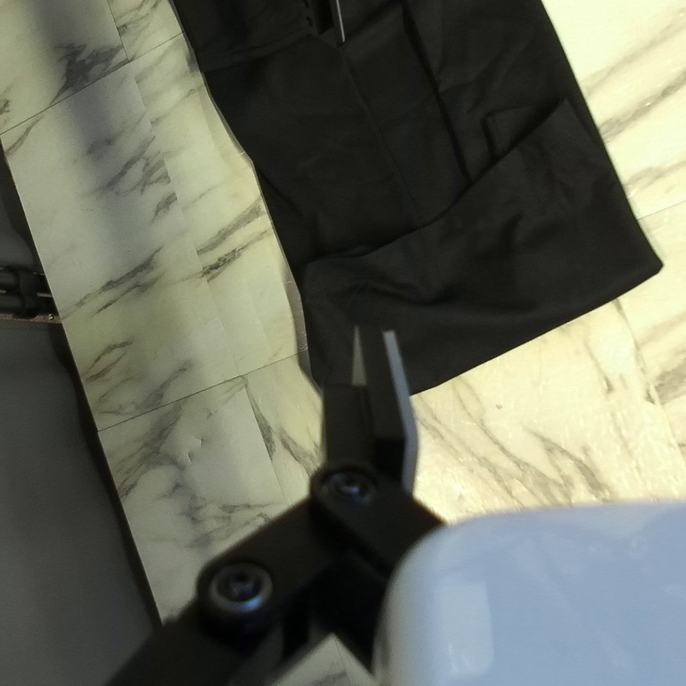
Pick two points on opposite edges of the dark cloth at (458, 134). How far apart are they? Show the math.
Actual span: about 25.7 cm
Edges: (267, 206), (579, 90)
Apparent span = sqrt((579 - 267)^2 + (206 - 90)^2) = 333 px
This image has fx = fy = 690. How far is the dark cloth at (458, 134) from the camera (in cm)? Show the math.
Depth = focal length * actual span / apparent span = 690 * 25.7 / 333 = 53.3 cm
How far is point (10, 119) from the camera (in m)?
0.673
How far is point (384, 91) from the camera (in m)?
0.560
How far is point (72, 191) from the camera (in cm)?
65.5
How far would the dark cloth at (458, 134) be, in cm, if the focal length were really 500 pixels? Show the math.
Depth = focal length * actual span / apparent span = 500 * 25.7 / 333 = 38.6 cm
